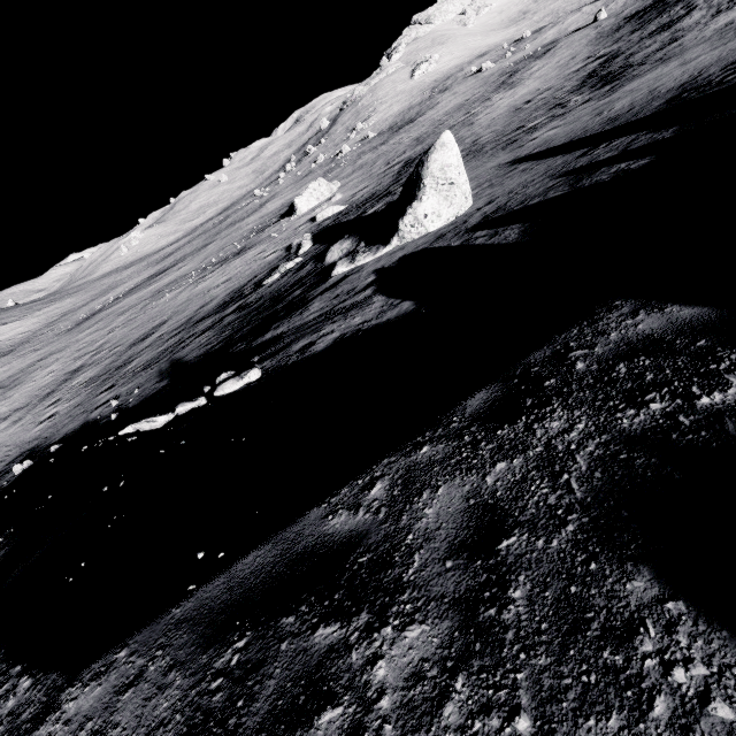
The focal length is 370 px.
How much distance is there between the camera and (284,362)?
938cm

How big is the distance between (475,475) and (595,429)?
1.00 meters

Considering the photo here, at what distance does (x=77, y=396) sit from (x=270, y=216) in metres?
36.6

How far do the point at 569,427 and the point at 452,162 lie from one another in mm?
13356

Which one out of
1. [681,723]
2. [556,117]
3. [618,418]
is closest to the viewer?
[681,723]

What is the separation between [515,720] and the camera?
161cm

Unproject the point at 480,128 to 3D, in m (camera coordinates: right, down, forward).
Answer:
(10.10, -21.60, 33.16)

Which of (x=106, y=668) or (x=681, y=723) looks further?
(x=106, y=668)

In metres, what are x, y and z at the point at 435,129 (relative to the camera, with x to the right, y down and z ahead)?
(8.17, -28.98, 44.69)

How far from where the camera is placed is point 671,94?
13789 mm

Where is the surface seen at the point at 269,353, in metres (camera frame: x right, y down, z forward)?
(-2.86, -0.42, 10.70)

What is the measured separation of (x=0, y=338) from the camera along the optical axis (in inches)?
2411

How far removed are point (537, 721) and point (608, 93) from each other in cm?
2822

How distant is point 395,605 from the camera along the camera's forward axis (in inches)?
88.4

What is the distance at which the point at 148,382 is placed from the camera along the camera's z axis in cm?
1766

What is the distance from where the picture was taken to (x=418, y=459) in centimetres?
333

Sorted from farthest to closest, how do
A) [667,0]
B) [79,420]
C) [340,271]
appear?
[667,0], [79,420], [340,271]

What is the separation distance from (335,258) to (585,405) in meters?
17.1

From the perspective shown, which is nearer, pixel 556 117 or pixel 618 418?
pixel 618 418

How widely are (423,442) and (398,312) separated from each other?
6001 millimetres

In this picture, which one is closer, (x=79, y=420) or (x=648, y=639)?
(x=648, y=639)

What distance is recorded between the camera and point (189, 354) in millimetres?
18266

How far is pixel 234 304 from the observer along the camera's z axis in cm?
2305
